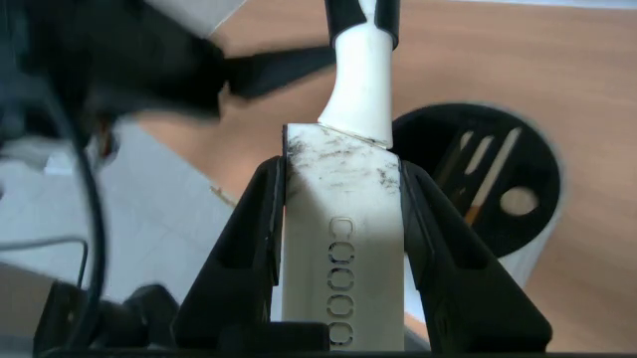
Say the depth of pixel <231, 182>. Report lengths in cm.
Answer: roughly 61.6 cm
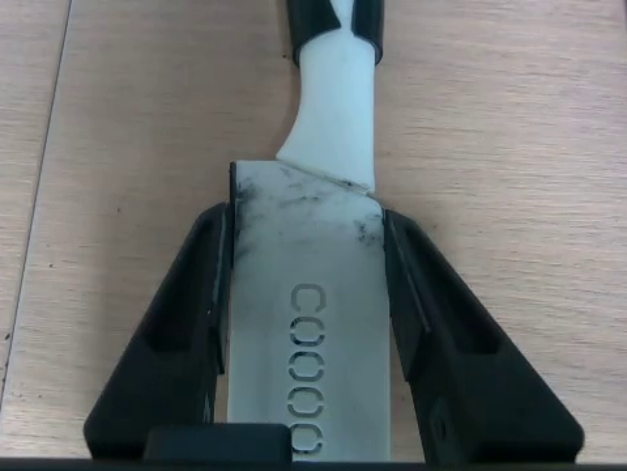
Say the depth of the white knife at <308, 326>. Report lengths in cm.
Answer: roughly 11.4 cm
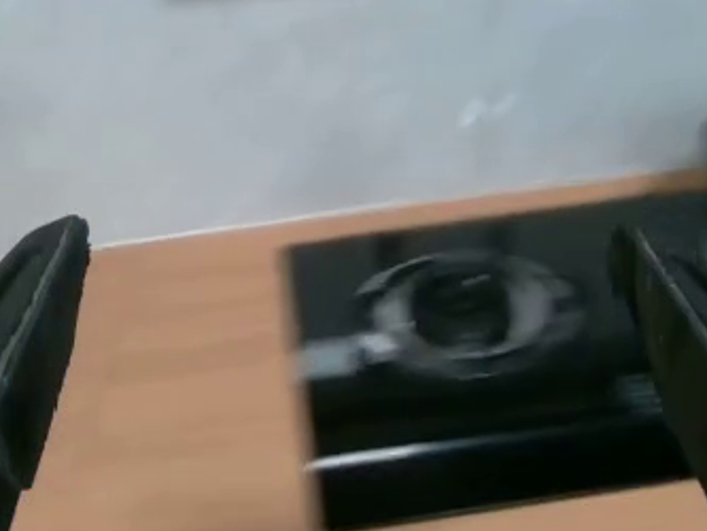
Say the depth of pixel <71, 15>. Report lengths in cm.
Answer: roughly 73.7 cm
